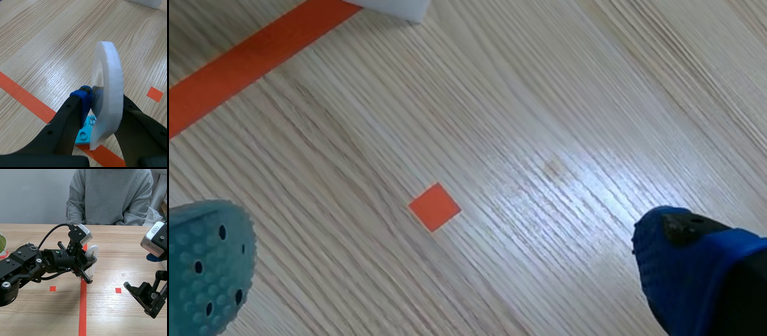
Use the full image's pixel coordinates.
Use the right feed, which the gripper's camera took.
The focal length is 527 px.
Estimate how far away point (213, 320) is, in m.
0.103
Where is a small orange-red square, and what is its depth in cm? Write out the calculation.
Pixel: (434, 206)
Endpoints: (419, 219), (449, 195)
Span in pixels = √((449 − 419)² + (219 − 195)²) = 38 px
Actual span ≈ 2.0 cm
Distance from the camera = focal length × actual span / span in pixels = 527 × 2.0 / 38 = 27.7 cm
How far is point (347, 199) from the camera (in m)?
0.261
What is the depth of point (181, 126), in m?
0.246
